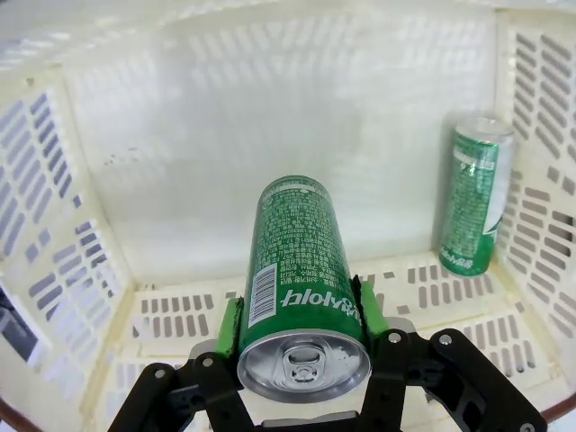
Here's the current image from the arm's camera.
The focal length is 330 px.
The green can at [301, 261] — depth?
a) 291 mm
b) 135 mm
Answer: b) 135 mm
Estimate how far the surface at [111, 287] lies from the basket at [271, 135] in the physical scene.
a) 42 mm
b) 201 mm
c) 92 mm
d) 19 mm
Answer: b) 201 mm
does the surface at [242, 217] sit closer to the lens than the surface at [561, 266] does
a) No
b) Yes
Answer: a) No
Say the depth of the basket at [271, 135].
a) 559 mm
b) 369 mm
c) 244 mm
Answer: c) 244 mm
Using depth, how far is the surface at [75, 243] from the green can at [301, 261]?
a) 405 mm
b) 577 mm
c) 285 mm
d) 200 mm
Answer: d) 200 mm
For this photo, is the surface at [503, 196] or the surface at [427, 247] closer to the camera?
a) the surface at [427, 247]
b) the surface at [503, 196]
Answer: b) the surface at [503, 196]
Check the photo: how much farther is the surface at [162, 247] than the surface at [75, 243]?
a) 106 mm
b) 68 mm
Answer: b) 68 mm
